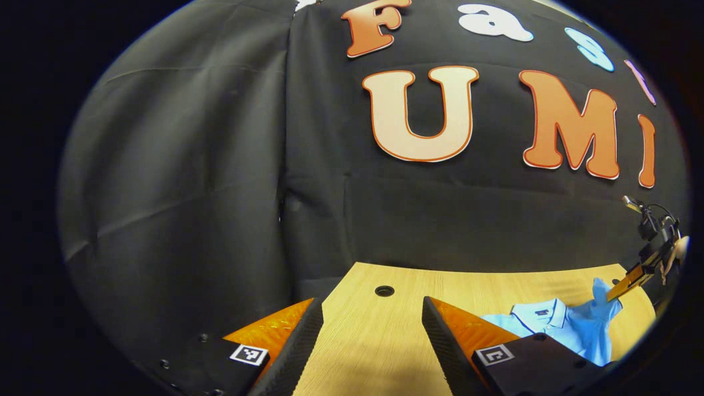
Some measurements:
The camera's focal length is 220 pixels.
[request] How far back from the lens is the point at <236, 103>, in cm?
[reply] I'd say 49 centimetres.
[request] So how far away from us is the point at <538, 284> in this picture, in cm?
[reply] Depth: 42 centimetres.
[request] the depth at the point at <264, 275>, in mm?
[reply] Close to 557 millimetres.
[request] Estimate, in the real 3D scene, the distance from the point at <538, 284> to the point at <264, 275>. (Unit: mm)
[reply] About 859 millimetres.
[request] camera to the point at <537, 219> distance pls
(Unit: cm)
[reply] Approximately 44 centimetres.
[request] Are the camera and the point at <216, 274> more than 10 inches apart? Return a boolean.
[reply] True
